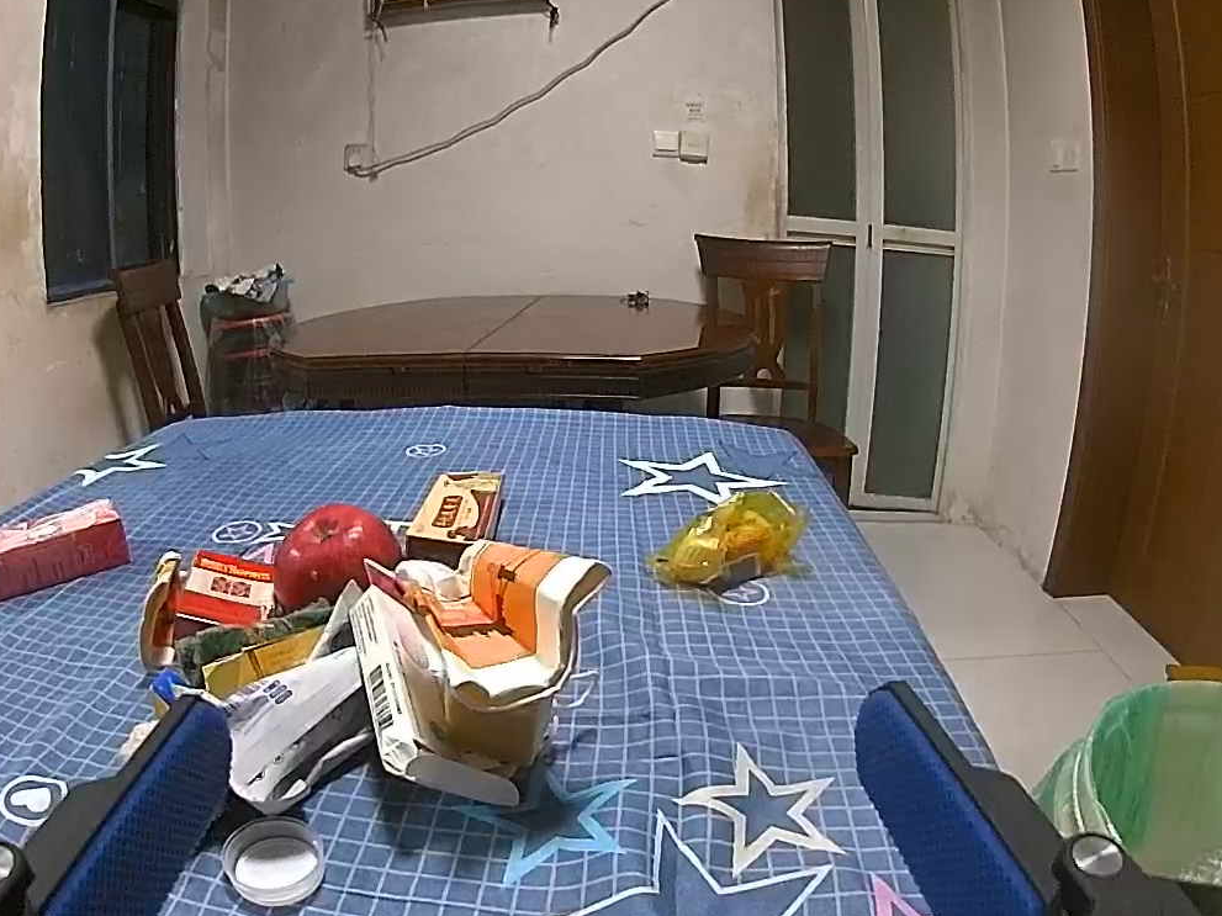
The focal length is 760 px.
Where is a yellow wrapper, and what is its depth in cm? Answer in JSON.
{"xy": [726, 536], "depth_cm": 47.0}
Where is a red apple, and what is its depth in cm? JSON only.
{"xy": [331, 547], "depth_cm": 40.6}
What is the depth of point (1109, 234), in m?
1.50
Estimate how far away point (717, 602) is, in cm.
45.3
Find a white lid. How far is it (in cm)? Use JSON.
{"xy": [274, 858], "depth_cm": 25.6}
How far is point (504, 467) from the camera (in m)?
0.70
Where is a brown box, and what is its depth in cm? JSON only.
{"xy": [460, 508], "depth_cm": 54.2}
